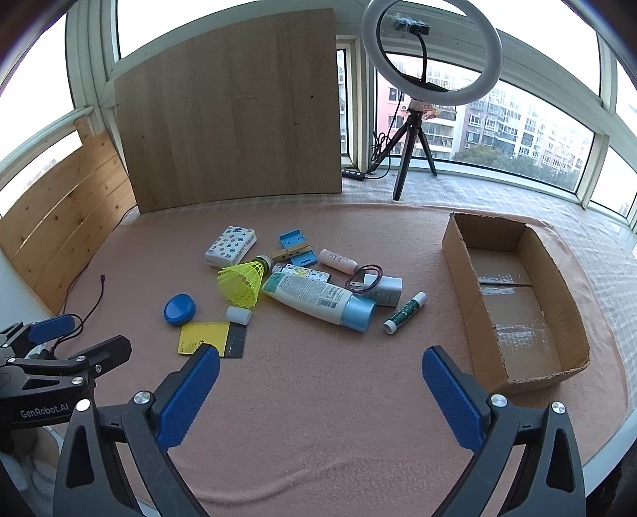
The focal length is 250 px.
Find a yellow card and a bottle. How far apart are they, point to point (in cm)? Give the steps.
Yellow card: at (213, 333), depth ≈ 28.7 cm
Bottle: at (323, 300), depth ≈ 27.9 cm
Difference across the image ≈ 14.7 cm
Depth difference = 28.7 − 27.9 = 0.8 cm
Total distance = √(difference across the image² + depth difference²) = √(14.7² + 0.8²) = 14.7 cm
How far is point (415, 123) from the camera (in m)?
0.40
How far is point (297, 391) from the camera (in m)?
0.24
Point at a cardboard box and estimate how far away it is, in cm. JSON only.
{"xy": [520, 315], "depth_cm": 26.0}
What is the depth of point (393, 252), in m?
0.36
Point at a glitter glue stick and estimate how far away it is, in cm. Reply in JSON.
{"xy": [417, 302], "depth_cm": 28.3}
